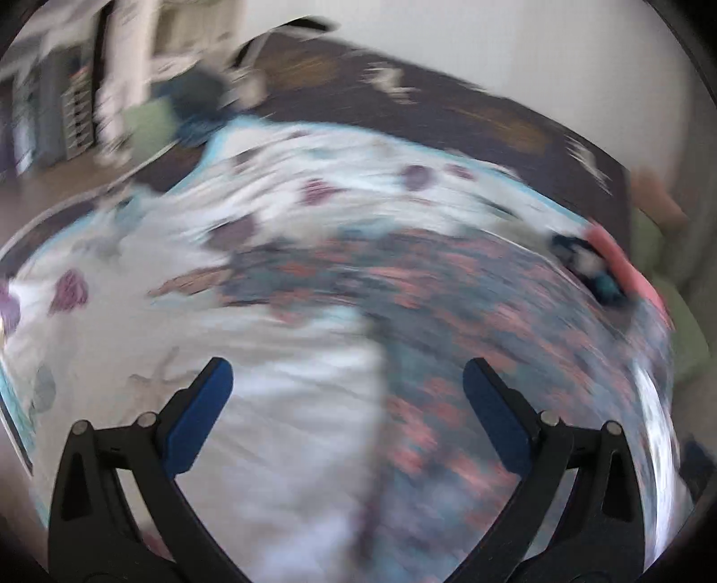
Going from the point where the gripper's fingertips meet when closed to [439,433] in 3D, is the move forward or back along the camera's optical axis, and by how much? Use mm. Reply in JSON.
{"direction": "forward", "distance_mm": 40}

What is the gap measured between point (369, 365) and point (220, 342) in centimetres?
14.3

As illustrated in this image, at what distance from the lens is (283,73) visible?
0.916m

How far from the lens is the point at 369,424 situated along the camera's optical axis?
0.174m

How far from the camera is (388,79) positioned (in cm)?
91.6

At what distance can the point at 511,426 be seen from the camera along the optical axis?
0.220 feet

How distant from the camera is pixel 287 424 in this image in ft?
0.570

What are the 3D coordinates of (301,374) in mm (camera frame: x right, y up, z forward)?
(-36, -71, 207)

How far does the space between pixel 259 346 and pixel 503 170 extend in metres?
0.938

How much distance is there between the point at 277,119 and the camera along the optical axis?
0.905 meters

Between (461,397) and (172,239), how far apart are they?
48.3 cm

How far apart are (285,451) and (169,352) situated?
0.572ft

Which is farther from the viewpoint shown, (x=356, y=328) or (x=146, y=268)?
(x=146, y=268)

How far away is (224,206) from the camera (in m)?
0.473

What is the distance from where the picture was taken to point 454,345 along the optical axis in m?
0.240

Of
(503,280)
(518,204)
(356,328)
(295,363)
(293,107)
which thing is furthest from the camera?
(293,107)

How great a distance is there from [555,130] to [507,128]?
0.293m

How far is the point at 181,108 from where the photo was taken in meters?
0.712

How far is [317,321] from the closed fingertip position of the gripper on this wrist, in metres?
0.127

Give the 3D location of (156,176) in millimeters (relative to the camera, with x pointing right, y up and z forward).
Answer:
(-593, 335, 664)

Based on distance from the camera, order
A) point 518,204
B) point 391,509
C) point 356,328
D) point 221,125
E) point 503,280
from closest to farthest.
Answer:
point 391,509, point 356,328, point 503,280, point 518,204, point 221,125

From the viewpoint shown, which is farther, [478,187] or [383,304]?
[478,187]

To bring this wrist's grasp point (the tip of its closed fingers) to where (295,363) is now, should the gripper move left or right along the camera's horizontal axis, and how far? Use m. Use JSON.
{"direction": "left", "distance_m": 0.041}

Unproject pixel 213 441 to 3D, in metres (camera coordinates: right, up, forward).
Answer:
(-0.097, -0.114, 0.159)

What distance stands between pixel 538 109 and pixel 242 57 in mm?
1408

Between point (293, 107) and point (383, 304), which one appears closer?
point (383, 304)

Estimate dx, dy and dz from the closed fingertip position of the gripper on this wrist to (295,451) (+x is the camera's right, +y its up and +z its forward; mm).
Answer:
(-34, -76, 26)
